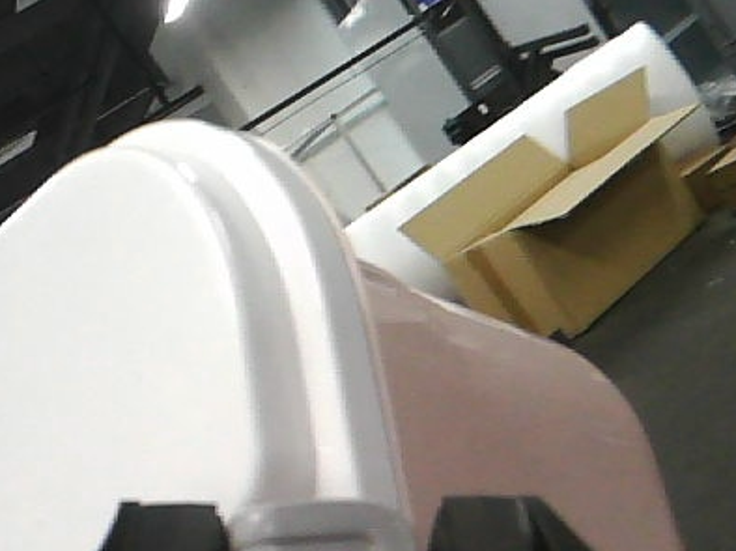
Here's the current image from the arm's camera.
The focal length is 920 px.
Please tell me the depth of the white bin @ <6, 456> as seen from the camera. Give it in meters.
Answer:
About 0.157 m.
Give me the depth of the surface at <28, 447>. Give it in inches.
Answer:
About 5.9 in.
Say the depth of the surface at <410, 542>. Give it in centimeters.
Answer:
About 10.5 cm.
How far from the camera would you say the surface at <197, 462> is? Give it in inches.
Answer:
About 4.5 in.
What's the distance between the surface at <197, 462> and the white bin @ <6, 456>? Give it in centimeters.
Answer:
About 6.1 cm.
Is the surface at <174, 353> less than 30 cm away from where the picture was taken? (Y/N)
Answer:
Y.
